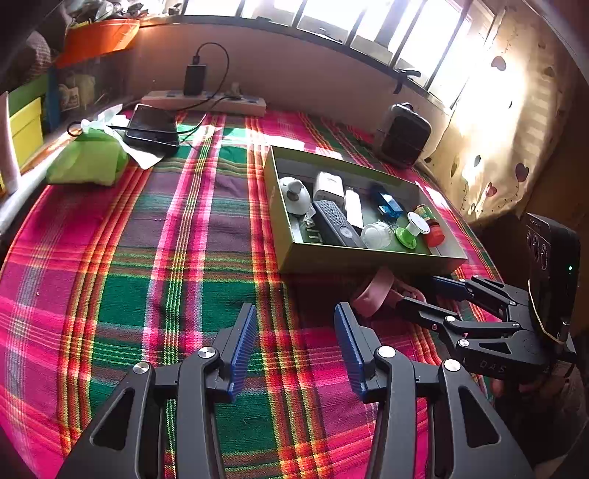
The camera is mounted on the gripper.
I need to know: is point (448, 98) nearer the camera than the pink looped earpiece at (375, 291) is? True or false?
false
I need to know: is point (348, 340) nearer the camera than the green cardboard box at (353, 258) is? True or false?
true
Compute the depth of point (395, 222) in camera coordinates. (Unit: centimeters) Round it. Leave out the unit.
28
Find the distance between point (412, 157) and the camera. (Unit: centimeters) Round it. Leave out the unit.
43
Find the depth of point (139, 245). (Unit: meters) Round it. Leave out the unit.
0.15
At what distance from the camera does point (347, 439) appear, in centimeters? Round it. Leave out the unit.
11
